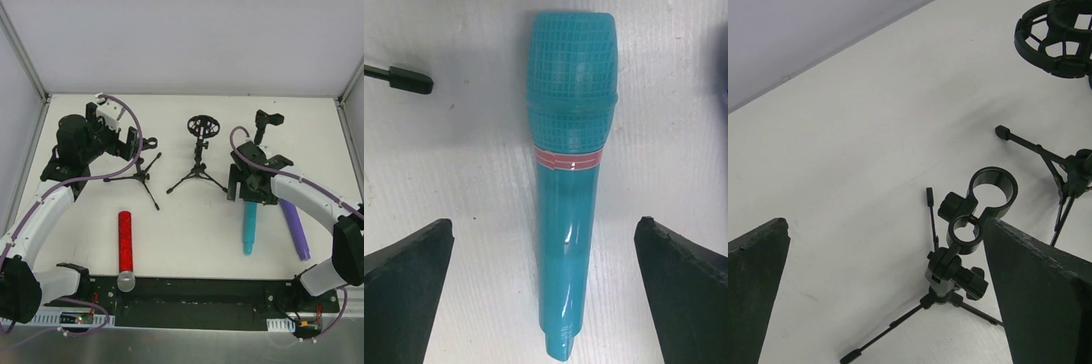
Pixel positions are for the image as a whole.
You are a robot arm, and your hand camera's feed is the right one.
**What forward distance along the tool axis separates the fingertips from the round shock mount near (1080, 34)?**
Something like 15.2 centimeters.

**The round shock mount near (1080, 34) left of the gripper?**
Nope.

